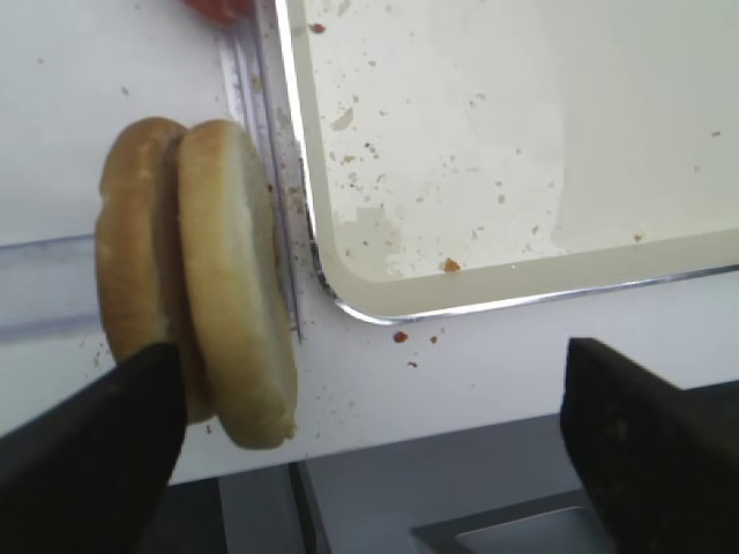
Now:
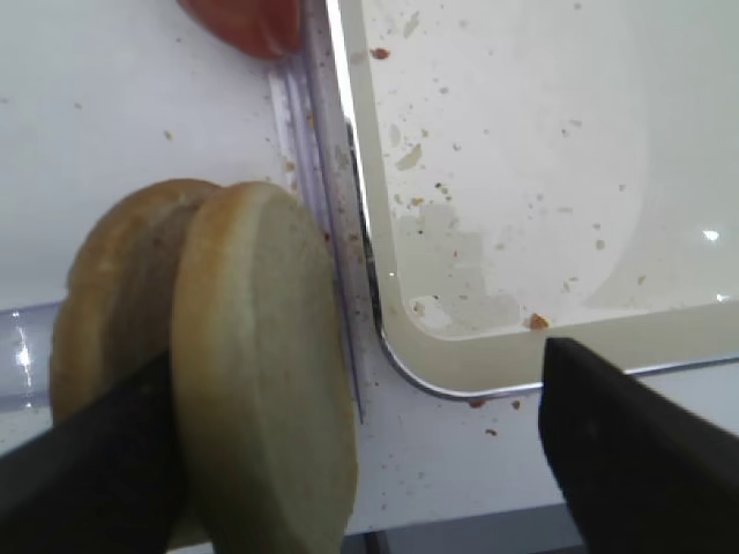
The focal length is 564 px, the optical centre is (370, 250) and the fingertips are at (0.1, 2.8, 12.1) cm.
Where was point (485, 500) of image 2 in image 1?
[408, 426]
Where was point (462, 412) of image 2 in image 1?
[387, 347]
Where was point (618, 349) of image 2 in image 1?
[516, 284]
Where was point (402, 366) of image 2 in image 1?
[337, 297]
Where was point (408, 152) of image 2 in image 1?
[341, 115]
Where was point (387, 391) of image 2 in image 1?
[321, 330]
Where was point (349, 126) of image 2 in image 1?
[290, 90]
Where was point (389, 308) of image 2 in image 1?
[325, 251]
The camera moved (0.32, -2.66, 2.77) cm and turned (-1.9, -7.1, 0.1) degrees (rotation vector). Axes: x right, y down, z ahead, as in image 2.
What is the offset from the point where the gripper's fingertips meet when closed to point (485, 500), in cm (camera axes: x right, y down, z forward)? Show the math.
Same point in image 1: (408, 426)
Lens distortion: small
Corrected for the turn = (408, 426) rotated by (1.9, 7.1, -0.1) degrees = (479, 408)
Parallax in y = 408 − 500 = -92 px
Pixels from centre = 408 − 250 = 158 px
Depth = (focal length × move down − pixels from centre × move ahead) / parallax = (564 × (-2.66) − 158 × 2.77) / (-92) = (-1500.24 − 437.66) / (-92) = -1937.9 / (-92) = 21.1 cm
Right of the camera = (x − centre x) × depth / focal length = (485 − 370) × 21.1 / 564 = 4.3 cm
Down from the camera = (y − centre y) × depth / focal length = (500 − 250) × 21.1 / 564 = 9.4 cm
From the fingertips = (right, down, depth) − fingertips = (4.3, 9.4, 21.1) − (0.1, 2.8, 12.1) = (4.2, 6.6, 9.0) cm
Between the fingers? no
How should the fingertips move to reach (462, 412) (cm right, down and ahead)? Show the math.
Same point in image 1: (387, 347)
Lens distortion: small
Corrected for the turn = (387, 347) rotated by (1.9, 7.1, -0.1) degrees = (457, 329)
Parallax in y = 329 − 412 = -83 px
Pixels from centre = 329 − 250 = 79 px
Depth = (focal length × move down − pixels from centre × move ahead) / parallax = (564 × (-2.66) − 79 × 2.77) / (-83) = (-1500.24 − 218.83) / (-83) = -1719.07 / (-83) = 20.7 cm
Right of the camera = (x − centre x) × depth / focal length = (462 − 370) × 20.7 / 564 = 3.4 cm
Down from the camera = (y − centre y) × depth / focal length = (412 − 250) × 20.7 / 564 = 5.9 cm
From the fingertips = (right, down, depth) − fingertips = (3.4, 5.9, 20.7) − (0.1, 2.8, 12.1) = (3.3, 3.1, 8.6) cm
Between the fingers? no
